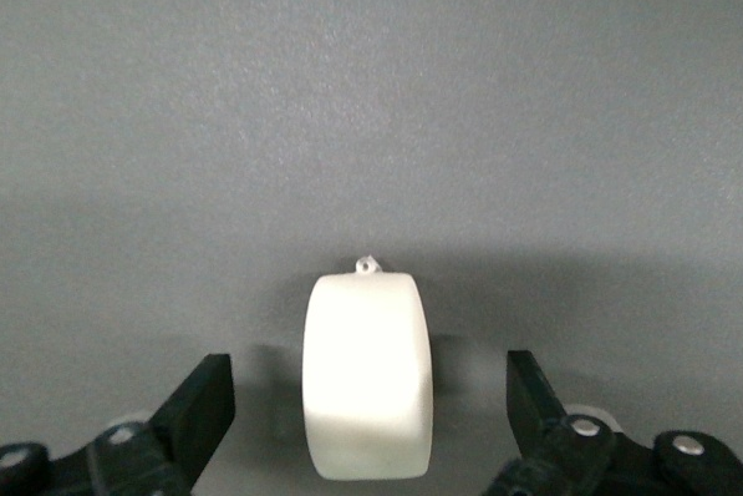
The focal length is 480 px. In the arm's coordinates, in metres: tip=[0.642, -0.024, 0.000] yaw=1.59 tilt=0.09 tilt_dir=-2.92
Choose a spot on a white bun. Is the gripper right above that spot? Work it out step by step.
White bun: pixel (369, 378)
Spot straight below the gripper: (371, 384)
Offset right in the image ≈ 0.001 m
Offset up in the image ≈ 0.011 m
Image right, in the arm's axes = (cos(yaw), sin(yaw)) = (cos(1.59), sin(1.59)) = (-0.019, 1.000)
Image up, in the arm's axes = (-sin(yaw), cos(yaw)) = (-1.000, -0.019)
Move = offset right * image right + offset up * image up = 0.001 * (-0.019, 1.000) + 0.011 * (-1.000, -0.019) = (-0.011, 0.001) m
Goal = tip + move = (0.642, -0.024) + (-0.011, 0.001) = (0.631, -0.023) m
Distance to move = sqrt((-0.011)^2 + 0.001^2) = 0.011 m
Lined up (within 0.02 m)? 0.011 < 0.02, so yes
